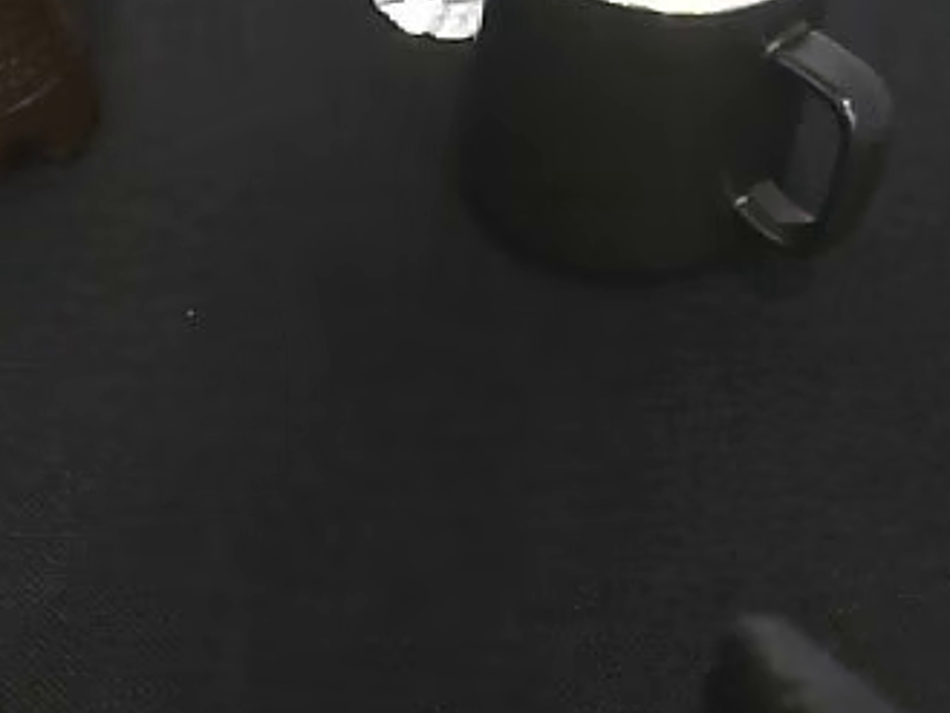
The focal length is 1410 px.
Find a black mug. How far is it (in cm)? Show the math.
Position in the image: (656, 44)
Edge pixels: (480, 47), (844, 47)
Size in pixels = 844 - 480 = 364 px
Actual size ~ 9.0 cm
Depth = focal length * actual size / size in pixels = 1410 * 9.0 / 364 = 34.9 cm
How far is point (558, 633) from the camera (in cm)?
32.3
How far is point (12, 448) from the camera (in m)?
0.353
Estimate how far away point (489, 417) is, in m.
0.360
